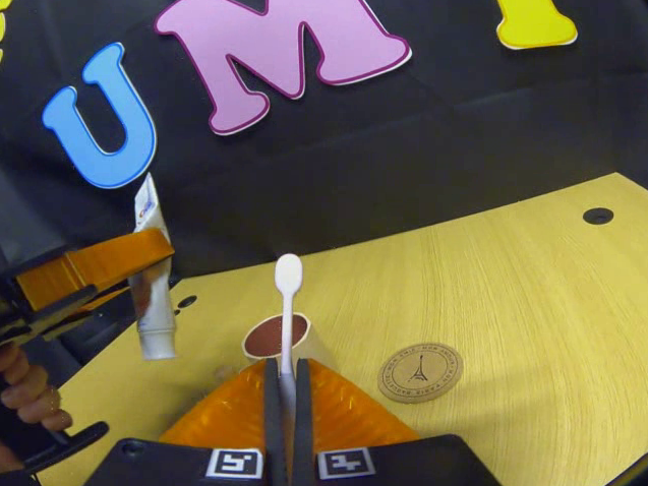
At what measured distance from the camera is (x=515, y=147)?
48.0 cm

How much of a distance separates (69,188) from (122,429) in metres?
0.649

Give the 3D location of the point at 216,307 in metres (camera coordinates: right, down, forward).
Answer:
(-0.218, 0.155, 0.639)

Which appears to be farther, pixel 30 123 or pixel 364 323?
pixel 30 123

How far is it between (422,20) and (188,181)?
0.546 m

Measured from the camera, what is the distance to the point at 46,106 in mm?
485

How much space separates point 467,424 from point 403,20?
0.564 m

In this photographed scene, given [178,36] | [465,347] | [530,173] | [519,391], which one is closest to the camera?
[519,391]

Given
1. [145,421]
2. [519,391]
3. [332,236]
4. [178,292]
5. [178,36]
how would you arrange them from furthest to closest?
[178,292] → [332,236] → [178,36] → [145,421] → [519,391]

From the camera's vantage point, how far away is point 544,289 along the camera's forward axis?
317mm

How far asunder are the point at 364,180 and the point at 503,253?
0.908ft

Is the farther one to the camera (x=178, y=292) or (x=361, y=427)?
(x=178, y=292)

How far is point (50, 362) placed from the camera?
731mm

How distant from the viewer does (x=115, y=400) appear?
432 mm

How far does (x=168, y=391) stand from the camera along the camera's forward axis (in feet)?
1.370

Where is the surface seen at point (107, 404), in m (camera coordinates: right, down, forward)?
(-0.369, 0.344, 0.425)

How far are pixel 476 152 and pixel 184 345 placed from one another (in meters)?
0.645

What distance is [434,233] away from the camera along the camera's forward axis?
573 millimetres

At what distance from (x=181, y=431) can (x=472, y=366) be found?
28.4 cm

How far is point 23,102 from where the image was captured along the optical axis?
473 mm

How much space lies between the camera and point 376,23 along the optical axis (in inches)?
15.04

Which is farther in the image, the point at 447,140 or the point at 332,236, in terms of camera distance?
the point at 332,236

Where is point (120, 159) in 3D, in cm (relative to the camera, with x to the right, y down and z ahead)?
(-42.5, -19.8, 57.3)
